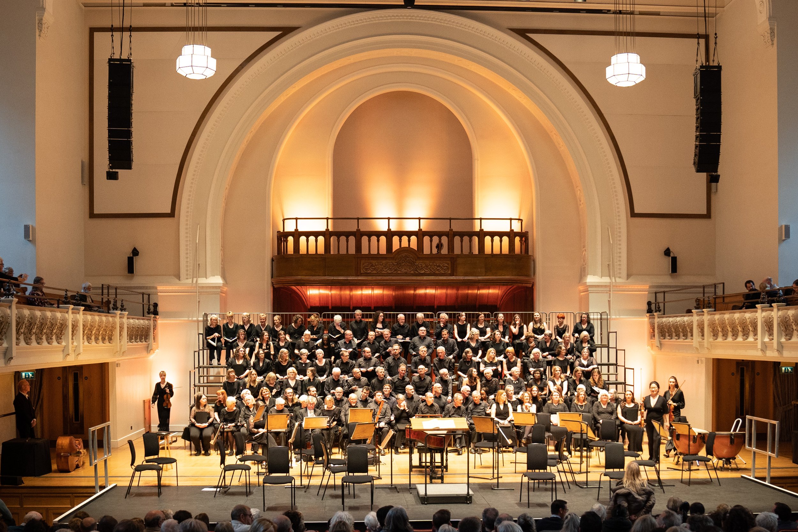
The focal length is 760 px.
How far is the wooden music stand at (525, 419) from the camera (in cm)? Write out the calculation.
Edge pixels: (513, 418), (536, 419)
True span ≈ 34.9 cm
Apparent span = sqrt((536 - 513)^2 + (419 - 418)^2) = 23 px
Depth = focal length * true span / apparent span = 760 * 34.9 / 23 = 1153.2 cm
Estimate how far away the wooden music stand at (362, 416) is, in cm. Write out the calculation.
Edge pixels: (348, 414), (372, 415)
True span ≈ 36.3 cm
Apparent span = sqrt((372 - 348)^2 + (415 - 414)^2) = 24 px
Depth = focal length * true span / apparent span = 760 * 36.3 / 24 = 1149.5 cm
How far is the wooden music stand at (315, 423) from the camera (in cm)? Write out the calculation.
Edge pixels: (302, 423), (327, 422)
True span ≈ 35.7 cm
Apparent span = sqrt((327 - 302)^2 + (423 - 422)^2) = 25 px
Depth = focal length * true span / apparent span = 760 * 35.7 / 25 = 1085.3 cm
